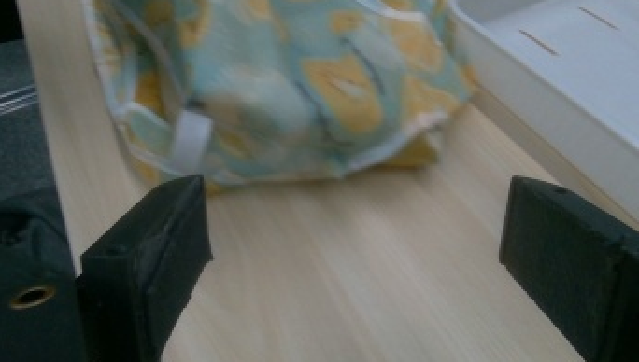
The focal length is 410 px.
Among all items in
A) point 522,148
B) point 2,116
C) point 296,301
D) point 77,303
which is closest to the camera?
point 77,303

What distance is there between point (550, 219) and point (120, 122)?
226 mm

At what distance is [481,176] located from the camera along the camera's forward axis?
22.3 cm

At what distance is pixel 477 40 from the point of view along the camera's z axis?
24.5 cm

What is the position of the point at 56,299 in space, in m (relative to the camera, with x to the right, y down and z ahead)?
(-0.041, 0.019, 0.063)

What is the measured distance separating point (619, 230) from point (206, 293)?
16.1 cm

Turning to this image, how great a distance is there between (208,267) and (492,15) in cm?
26.5

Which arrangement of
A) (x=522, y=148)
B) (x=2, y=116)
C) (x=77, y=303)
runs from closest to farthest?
(x=77, y=303) < (x=522, y=148) < (x=2, y=116)

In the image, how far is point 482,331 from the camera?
0.582 feet

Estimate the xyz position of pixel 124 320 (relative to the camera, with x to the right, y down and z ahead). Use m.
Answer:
(-0.032, 0.023, 0.067)

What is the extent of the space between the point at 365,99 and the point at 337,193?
51mm

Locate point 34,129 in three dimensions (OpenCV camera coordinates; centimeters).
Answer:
(-71.9, -13.0, 100.7)

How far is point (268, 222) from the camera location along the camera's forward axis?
20.6cm

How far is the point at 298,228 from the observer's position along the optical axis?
204 mm

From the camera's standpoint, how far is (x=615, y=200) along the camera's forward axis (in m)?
0.208

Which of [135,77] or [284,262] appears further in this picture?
[135,77]

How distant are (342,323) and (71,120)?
20.5 cm

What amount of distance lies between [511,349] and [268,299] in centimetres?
10.7

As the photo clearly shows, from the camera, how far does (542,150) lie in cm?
23.2

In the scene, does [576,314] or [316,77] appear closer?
[576,314]

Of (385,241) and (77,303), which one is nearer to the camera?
(77,303)

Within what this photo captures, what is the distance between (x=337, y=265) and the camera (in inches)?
7.63

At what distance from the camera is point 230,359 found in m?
0.171
